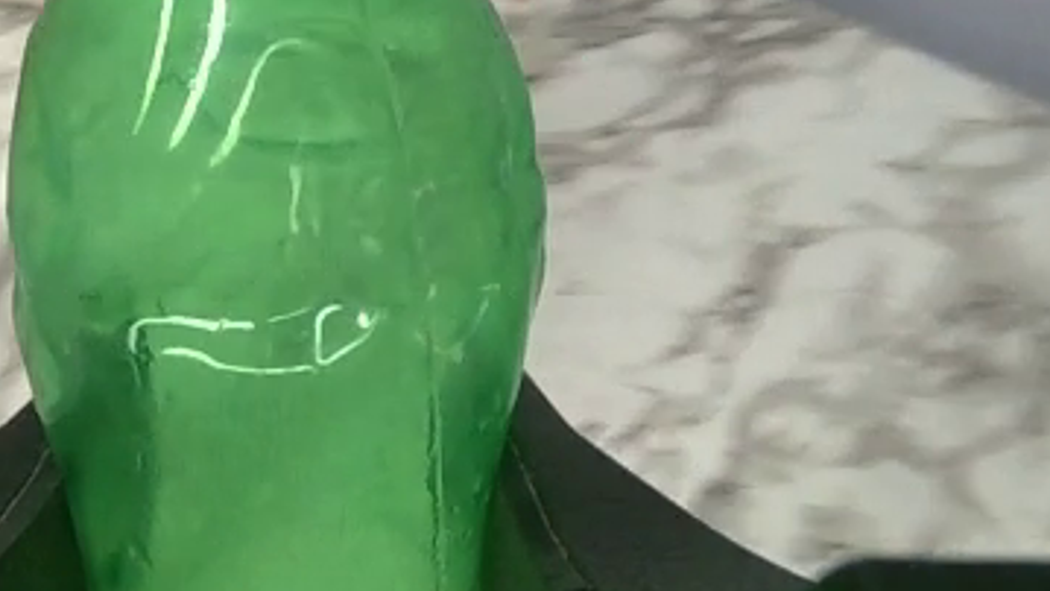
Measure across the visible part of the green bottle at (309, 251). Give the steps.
True size ≈ 4.8 cm
Edge pixels: (16, 251), (539, 251)
Size in pixels = 539 − 16 = 523 px
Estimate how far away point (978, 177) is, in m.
0.52
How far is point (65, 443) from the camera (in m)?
0.10
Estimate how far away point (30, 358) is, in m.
0.10
